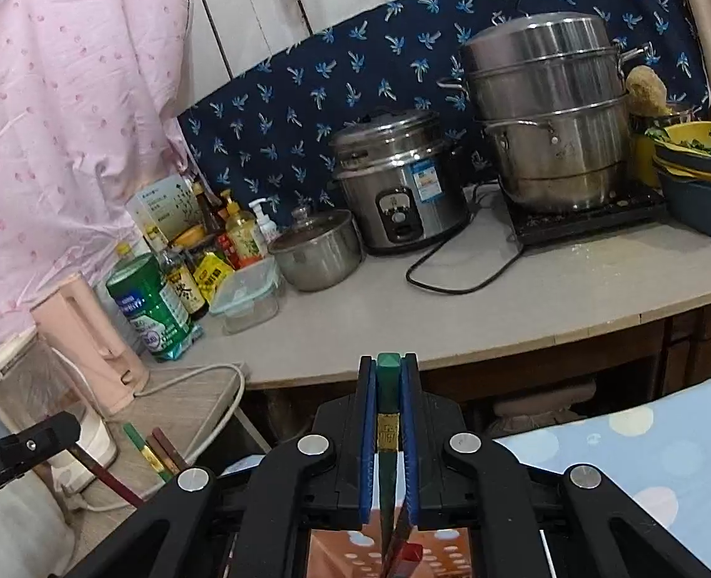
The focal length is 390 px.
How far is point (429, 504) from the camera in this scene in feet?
0.200

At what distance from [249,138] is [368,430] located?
3.554ft

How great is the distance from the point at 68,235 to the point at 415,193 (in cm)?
73.9

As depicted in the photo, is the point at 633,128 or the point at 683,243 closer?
the point at 683,243

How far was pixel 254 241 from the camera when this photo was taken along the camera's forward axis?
94.6cm

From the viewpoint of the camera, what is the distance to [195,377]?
0.594 m

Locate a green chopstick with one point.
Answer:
[388, 410]

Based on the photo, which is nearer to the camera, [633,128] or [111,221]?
[633,128]

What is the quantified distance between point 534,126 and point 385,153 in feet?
0.913

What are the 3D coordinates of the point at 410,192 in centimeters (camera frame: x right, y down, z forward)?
(9.9, -17.5, 68.8)

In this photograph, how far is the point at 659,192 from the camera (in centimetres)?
51.9

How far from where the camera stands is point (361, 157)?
69.2 centimetres

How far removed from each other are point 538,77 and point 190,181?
100.8cm

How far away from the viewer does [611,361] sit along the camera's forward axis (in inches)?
21.27

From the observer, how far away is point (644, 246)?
1.552 ft

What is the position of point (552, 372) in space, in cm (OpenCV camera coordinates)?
(31.8, 14.0, 56.5)

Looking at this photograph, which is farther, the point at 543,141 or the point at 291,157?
the point at 291,157

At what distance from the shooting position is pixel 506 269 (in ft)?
1.893
